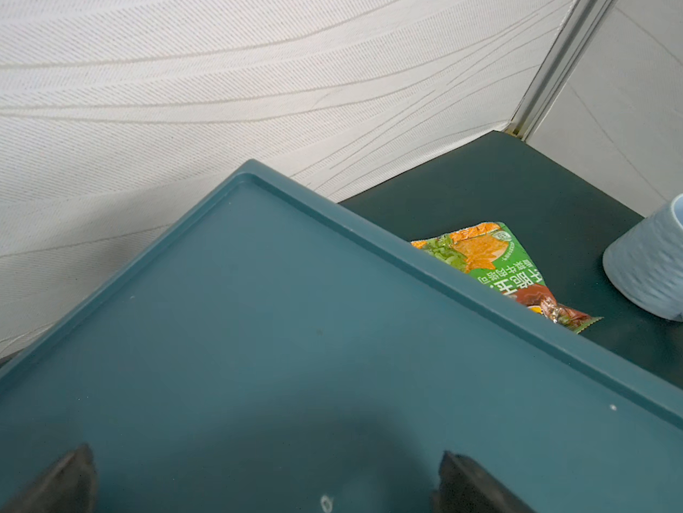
Is point (326, 23) further back in the scene than point (377, 428)?
(A) No
(B) Yes
B

Is point (247, 294) further back in the scene than point (619, 10)?
(A) Yes
(B) No
B

Is point (643, 27) further back in the scene than point (119, 321)?
(A) No
(B) Yes
B

From this vantage point, how far off is point (126, 331)?
(A) 12 centimetres
(B) 18 centimetres
A

Q: distance between point (643, 27) and point (119, 321)?
(A) 131 centimetres
(B) 261 centimetres
(C) 65 centimetres
C

